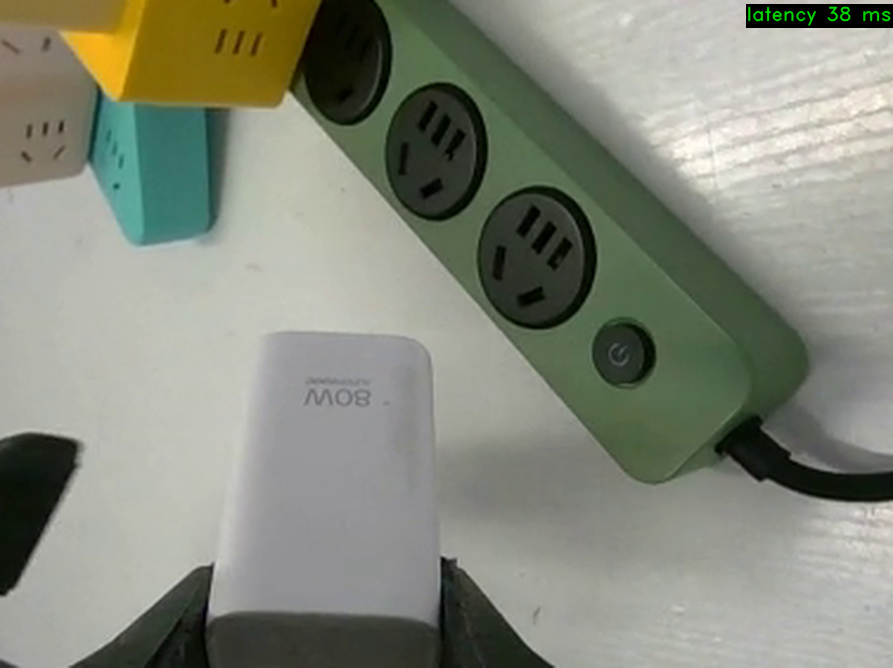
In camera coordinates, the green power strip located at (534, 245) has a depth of 9.5 in.
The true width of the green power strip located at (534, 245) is 2.0 in.
